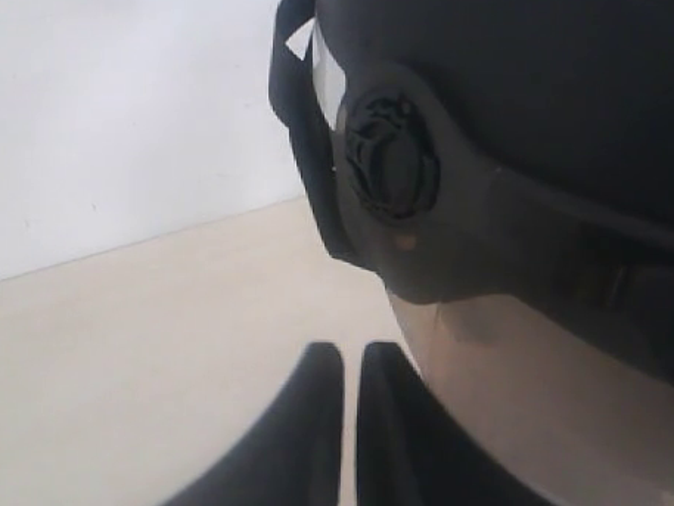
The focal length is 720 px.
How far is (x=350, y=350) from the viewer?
19.68 inches

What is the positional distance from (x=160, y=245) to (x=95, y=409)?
17.9 cm

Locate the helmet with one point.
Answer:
(598, 84)

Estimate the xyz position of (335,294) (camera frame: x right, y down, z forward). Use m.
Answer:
(-0.001, 0.031, 0.551)

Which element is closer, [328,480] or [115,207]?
[328,480]

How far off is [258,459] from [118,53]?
0.49m

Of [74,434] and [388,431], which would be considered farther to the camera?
[74,434]

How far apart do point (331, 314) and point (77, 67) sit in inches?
9.80

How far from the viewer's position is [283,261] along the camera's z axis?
587 mm

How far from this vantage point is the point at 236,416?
0.46m

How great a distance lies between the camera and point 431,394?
96 millimetres

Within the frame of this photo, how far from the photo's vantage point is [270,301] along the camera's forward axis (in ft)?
1.80

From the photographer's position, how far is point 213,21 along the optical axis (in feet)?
1.76

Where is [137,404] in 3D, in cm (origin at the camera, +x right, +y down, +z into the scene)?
(-12.7, 9.7, 47.2)

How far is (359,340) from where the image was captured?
1.670ft

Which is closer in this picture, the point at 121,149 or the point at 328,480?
the point at 328,480

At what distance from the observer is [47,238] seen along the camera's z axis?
1.866 ft

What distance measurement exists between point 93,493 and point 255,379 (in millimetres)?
116
